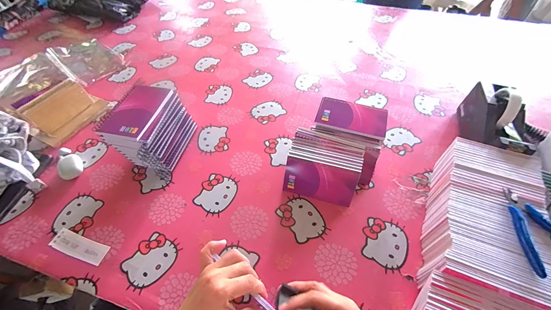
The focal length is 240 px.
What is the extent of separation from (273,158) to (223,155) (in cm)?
11.2

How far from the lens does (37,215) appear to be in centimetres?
44.2

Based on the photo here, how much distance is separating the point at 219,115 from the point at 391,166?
0.417 metres

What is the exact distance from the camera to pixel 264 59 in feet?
2.436

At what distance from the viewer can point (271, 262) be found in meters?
0.390

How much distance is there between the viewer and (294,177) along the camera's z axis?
445mm

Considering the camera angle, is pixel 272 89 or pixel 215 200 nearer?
pixel 215 200

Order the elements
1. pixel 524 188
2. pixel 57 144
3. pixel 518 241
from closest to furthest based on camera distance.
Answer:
pixel 518 241, pixel 524 188, pixel 57 144

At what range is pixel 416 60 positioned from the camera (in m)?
0.729

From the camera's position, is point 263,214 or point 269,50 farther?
point 269,50

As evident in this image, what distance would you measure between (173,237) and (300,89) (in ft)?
1.557

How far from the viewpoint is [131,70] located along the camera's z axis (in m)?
0.717

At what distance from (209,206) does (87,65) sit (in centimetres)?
66.7

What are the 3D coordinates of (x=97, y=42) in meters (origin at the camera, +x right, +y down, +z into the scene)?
(-0.616, -0.391, 0.816)

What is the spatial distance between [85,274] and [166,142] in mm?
252

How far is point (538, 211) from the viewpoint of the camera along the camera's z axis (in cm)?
34.4

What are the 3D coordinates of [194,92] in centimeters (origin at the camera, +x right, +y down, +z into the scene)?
(-22.1, -17.1, 64.3)

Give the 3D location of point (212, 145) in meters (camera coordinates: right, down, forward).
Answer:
(-0.143, -0.022, 0.536)

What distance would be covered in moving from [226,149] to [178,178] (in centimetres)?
11.7

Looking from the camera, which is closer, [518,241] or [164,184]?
[518,241]

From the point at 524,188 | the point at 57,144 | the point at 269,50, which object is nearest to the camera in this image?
the point at 524,188

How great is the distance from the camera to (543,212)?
34.3 centimetres

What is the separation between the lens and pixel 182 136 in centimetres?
51.8
